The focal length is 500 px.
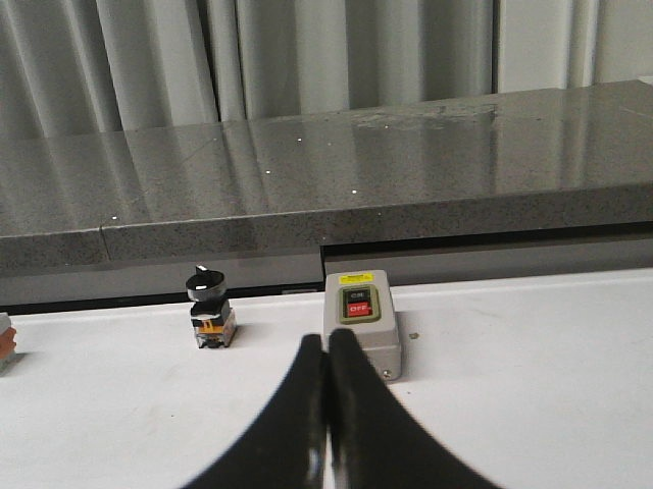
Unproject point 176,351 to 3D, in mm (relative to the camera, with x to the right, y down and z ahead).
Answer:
(-139, 113, 476)

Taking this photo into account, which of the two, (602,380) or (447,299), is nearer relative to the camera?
(602,380)

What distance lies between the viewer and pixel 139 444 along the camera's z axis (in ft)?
1.215

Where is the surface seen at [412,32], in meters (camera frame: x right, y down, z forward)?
(0.182, -0.409, 1.029)

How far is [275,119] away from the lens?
3.510 feet

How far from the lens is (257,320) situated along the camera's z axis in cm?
51.1

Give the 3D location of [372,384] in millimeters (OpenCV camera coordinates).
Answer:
(9, 26, 87)

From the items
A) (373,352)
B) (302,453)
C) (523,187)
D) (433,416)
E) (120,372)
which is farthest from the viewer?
(523,187)

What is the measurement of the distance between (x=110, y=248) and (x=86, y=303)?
9.4 cm

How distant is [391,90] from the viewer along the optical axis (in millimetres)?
1120

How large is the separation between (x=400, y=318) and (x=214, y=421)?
19.6 cm

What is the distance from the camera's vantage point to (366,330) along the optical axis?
383 mm

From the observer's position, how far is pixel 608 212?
487 mm

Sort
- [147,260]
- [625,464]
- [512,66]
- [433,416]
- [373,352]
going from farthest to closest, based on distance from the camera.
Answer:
1. [512,66]
2. [147,260]
3. [373,352]
4. [433,416]
5. [625,464]

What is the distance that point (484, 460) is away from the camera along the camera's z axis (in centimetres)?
32.4

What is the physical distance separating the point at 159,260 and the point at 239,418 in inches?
8.83

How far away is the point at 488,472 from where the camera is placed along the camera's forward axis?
1.037ft

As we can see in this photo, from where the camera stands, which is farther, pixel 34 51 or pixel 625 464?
pixel 34 51

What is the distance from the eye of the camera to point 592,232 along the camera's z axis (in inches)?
20.19

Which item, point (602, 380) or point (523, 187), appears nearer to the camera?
point (602, 380)

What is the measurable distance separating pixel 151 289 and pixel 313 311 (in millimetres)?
189

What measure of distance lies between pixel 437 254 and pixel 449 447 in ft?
0.755

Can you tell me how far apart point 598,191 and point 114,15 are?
37.68 inches
